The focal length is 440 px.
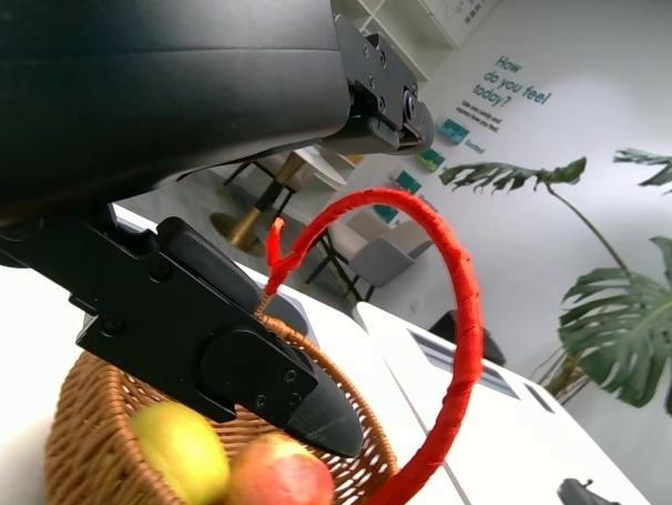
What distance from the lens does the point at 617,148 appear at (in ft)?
8.523

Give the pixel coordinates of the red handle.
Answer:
(467,316)

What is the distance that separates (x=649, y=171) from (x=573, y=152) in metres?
0.461

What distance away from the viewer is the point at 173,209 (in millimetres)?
2505

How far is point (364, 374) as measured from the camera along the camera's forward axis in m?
0.556

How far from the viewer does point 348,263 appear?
2.867m

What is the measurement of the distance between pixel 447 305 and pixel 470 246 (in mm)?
444

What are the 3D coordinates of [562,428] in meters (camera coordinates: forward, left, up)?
(1.008, -0.527, -0.410)

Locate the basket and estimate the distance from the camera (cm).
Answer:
(77, 426), 18.5 cm

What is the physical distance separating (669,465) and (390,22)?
11.705 ft

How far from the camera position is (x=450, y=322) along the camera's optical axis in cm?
240.0

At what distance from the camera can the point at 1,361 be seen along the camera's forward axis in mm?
262

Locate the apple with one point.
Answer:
(276, 482)

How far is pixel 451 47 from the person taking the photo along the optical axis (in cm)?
383.2

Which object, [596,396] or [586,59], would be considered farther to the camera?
[586,59]

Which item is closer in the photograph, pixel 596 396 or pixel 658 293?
pixel 658 293

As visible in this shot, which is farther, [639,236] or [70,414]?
[639,236]

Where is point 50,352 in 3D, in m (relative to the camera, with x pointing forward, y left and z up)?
(0.288, 0.186, -0.065)

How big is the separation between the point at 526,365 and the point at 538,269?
59.5 centimetres

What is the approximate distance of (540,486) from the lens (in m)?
0.639
